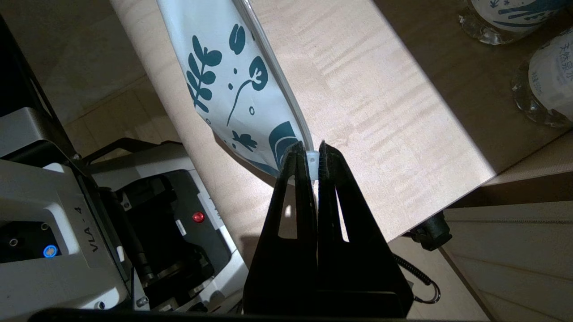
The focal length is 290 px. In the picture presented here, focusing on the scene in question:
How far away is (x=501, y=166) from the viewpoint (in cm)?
23.1

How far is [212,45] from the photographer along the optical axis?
0.489 feet

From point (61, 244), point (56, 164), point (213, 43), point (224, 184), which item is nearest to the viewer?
point (213, 43)

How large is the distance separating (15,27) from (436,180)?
1684 millimetres

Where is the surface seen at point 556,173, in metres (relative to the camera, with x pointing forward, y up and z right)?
(0.163, -0.008, 0.155)

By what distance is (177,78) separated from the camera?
0.812 feet

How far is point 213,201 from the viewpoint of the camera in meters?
0.240

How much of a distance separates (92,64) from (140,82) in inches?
8.98

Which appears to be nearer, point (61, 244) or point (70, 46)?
point (61, 244)

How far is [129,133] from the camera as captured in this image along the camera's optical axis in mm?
1070

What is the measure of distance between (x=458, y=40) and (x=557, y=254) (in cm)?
48.4

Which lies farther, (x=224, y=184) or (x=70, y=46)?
(x=70, y=46)

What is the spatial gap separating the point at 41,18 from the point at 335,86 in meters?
1.532

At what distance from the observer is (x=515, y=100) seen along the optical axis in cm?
23.8

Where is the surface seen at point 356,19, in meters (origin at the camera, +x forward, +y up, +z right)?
(0.257, 0.126, 0.061)

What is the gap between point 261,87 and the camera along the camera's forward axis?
0.477 ft

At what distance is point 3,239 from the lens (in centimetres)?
35.9
